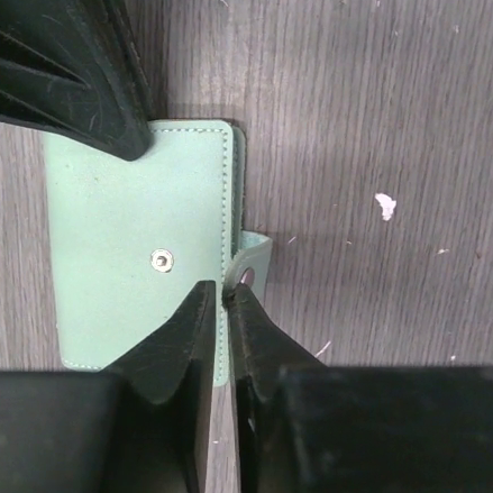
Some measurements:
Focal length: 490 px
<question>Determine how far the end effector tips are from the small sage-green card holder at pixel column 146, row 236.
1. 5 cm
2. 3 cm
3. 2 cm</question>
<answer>1. 5 cm</answer>
